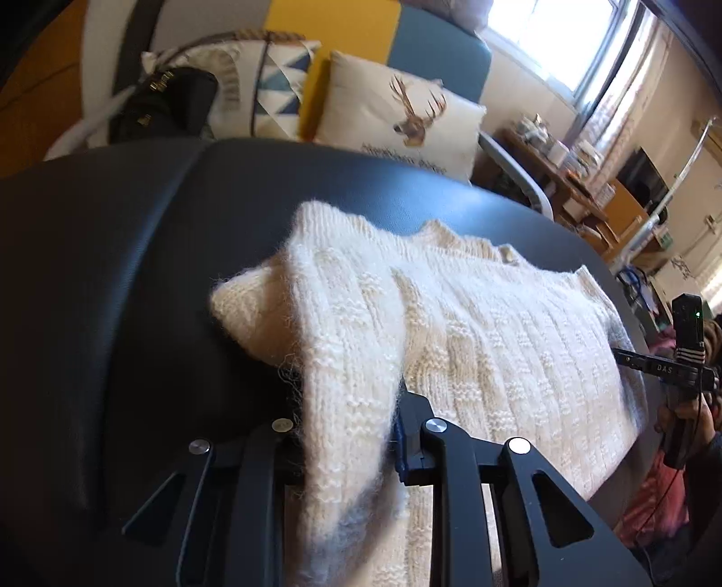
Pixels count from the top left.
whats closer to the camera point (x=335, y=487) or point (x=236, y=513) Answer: point (x=236, y=513)
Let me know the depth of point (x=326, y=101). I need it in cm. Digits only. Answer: 61.7
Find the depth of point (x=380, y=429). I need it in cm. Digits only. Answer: 8.3
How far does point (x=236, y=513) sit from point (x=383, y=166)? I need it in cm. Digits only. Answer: 36.7
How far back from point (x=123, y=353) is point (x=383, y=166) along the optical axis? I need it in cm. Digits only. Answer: 20.6
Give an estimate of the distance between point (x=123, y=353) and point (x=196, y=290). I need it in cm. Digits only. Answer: 6.8
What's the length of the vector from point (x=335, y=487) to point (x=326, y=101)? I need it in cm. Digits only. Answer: 81.6
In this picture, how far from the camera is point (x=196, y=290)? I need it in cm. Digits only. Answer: 16.6
